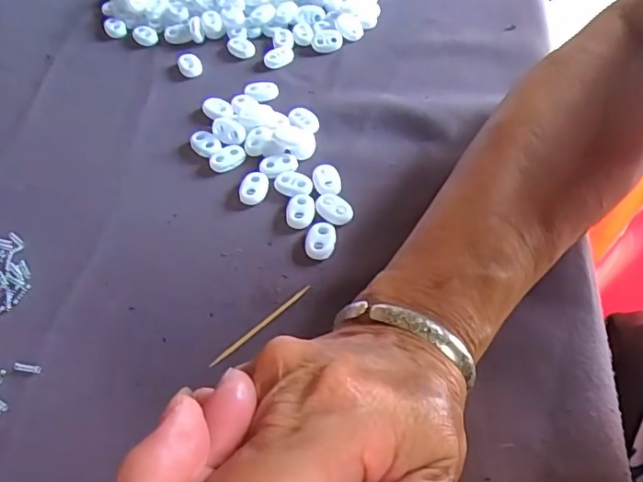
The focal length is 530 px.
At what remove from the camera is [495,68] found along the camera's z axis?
1.221 ft

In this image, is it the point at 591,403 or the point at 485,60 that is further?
the point at 485,60

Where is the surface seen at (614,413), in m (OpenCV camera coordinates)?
(0.125, 0.074, 0.226)

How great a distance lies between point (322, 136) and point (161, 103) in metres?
0.12

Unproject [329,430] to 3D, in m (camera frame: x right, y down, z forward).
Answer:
(0.002, 0.046, 0.129)

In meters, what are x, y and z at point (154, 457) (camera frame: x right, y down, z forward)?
(-0.037, 0.048, 0.118)

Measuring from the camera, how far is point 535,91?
10.26 inches

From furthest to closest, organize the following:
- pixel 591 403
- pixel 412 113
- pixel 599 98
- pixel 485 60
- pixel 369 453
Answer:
pixel 485 60 > pixel 412 113 > pixel 599 98 > pixel 591 403 > pixel 369 453

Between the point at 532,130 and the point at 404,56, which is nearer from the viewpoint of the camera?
the point at 532,130

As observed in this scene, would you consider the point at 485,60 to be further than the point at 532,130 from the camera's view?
Yes

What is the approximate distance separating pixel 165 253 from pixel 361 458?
190mm

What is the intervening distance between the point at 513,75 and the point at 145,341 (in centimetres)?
29.3

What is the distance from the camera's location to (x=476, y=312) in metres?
0.20

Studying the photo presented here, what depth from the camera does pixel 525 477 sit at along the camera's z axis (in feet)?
0.69

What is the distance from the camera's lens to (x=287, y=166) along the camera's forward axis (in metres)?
0.31

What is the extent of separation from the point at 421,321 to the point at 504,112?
0.12 m

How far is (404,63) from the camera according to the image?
1.248 feet

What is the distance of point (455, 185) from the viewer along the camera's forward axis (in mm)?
244

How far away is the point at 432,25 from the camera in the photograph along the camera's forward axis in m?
0.41

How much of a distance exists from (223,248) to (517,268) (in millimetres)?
148

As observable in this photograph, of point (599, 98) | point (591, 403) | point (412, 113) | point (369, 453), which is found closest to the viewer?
point (369, 453)

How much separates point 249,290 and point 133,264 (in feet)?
0.22

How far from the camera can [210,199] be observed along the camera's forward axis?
1.001 feet
